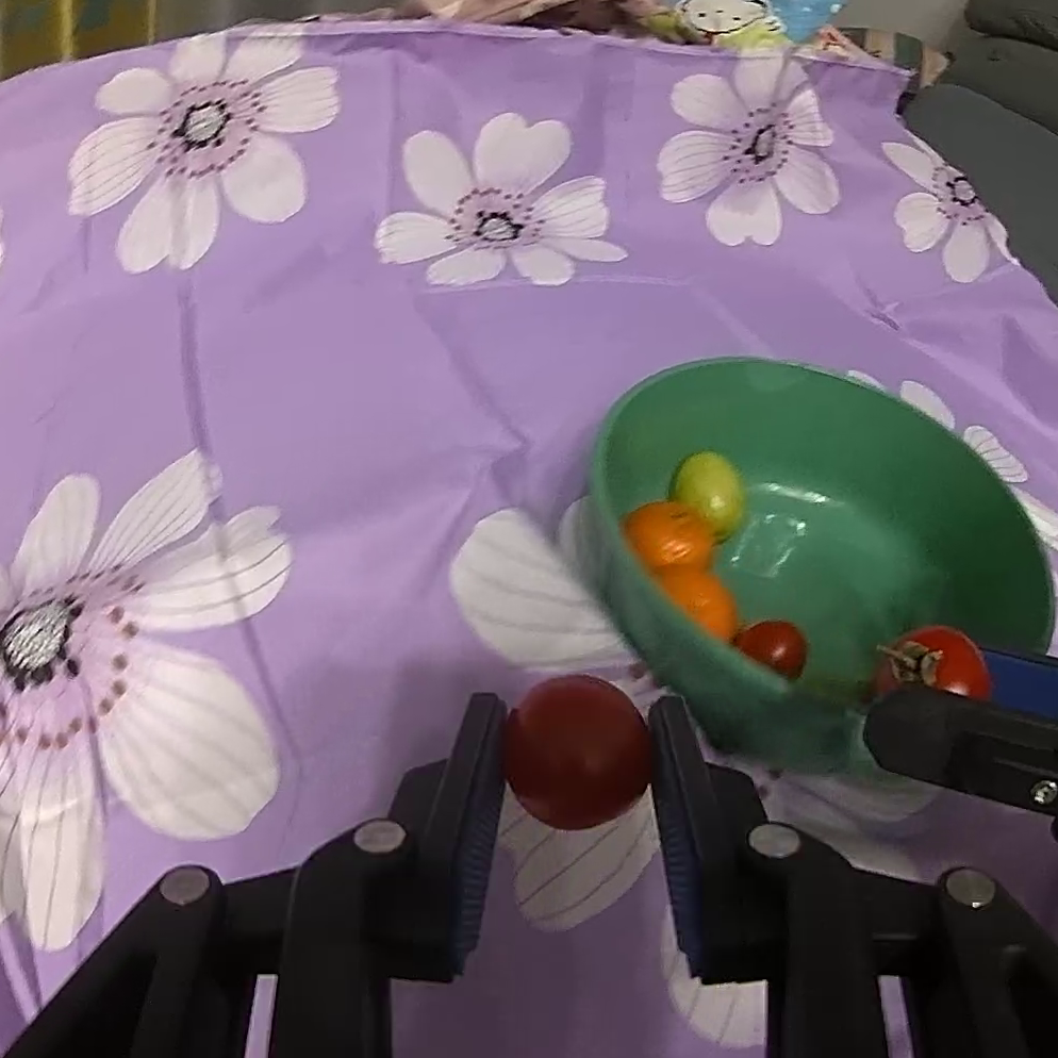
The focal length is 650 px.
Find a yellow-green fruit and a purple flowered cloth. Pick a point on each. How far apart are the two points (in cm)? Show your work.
Yellow-green fruit: pixel (710, 486), depth ≈ 31.3 cm
Purple flowered cloth: pixel (184, 395), depth ≈ 33.8 cm
Offset in the image plane ≈ 31.3 cm
Depth offset = 33.8 - 31.3 = 2.5 cm
Straight-line distance = √(offset in the image plane² + depth offset²) = √(31.3² + 2.5²) = 31.4 cm
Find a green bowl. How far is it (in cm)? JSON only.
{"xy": [876, 530], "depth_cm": 33.5}
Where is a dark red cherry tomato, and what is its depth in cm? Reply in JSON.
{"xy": [580, 750], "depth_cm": 10.5}
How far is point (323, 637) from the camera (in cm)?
24.5
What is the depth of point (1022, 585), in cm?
24.6
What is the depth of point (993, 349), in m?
0.58
